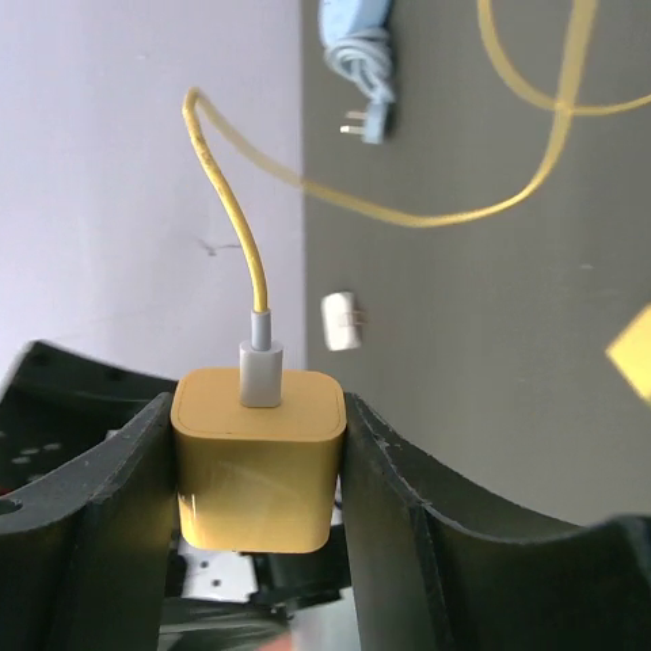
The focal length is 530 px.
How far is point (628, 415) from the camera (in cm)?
29.3
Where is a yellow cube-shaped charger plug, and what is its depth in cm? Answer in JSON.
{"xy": [258, 468], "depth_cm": 12.3}
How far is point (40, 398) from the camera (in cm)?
22.0
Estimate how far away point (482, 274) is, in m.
0.396
